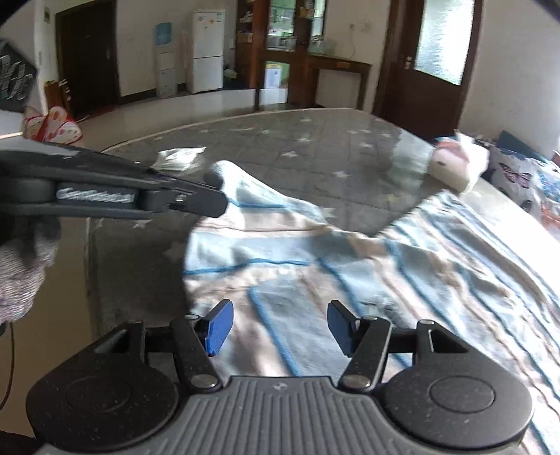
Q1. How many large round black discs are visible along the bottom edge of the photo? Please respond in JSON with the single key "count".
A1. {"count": 2}

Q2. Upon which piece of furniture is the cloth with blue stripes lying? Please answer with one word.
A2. Table

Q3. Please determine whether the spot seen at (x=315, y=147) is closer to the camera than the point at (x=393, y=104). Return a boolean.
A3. True

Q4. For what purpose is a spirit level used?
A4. A spirit level is used to check whether a surface is exactly horizontal or vertical.

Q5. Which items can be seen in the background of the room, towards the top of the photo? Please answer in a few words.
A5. Doors, a white water dispenser, a wooden table

